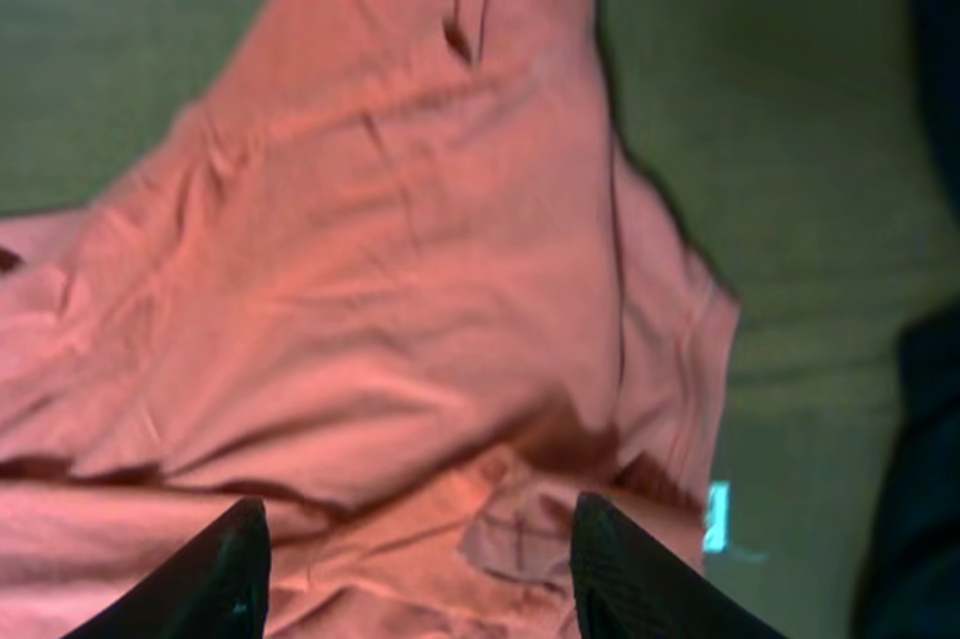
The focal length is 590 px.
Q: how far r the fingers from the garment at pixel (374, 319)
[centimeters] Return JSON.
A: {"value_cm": 21.4}
